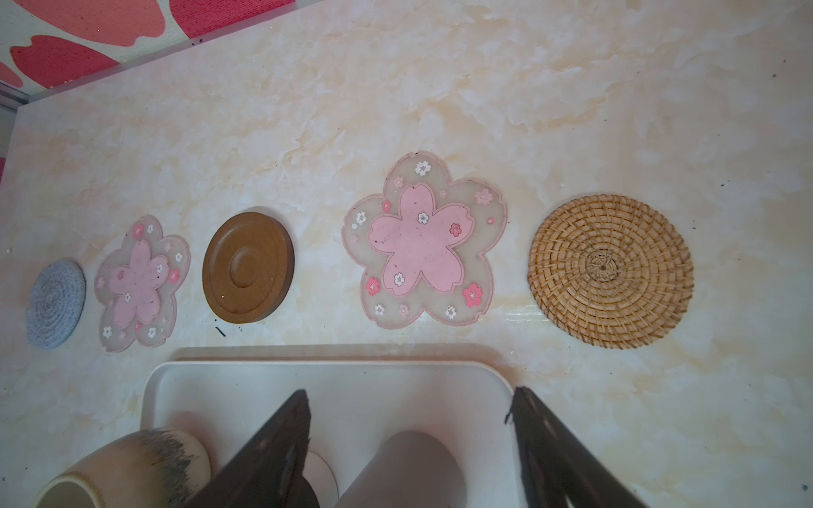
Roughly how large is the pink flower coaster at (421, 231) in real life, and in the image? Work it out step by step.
True size ≈ 14.8 cm
Edge pixels: (405, 325), (437, 157)
Size in pixels = √((437 − 405)² + (325 − 157)²) = 171 px
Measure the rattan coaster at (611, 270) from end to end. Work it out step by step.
True size ≈ 10.7 cm
Edge pixels: (578, 337), (645, 204)
Size in pixels = √((645 − 578)² + (337 − 204)²) = 149 px
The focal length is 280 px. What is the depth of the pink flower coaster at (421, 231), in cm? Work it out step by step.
Distance = focal length × true size / size in pixels = 280 × 14.8 / 171 = 24.2 cm
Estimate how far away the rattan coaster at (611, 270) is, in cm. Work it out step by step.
Distance = focal length × true size / size in pixels = 280 × 10.7 / 149 = 20.1 cm
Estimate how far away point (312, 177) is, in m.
0.305
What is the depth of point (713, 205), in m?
0.206
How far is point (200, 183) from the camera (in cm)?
34.9
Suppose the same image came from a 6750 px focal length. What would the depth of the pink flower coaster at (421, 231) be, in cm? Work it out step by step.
Distance = focal length × true size / size in pixels = 6750 × 14.8 / 171 = 584.2 cm
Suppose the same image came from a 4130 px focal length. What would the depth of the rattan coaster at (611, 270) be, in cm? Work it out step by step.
Distance = focal length × true size / size in pixels = 4130 × 10.7 / 149 = 296.6 cm
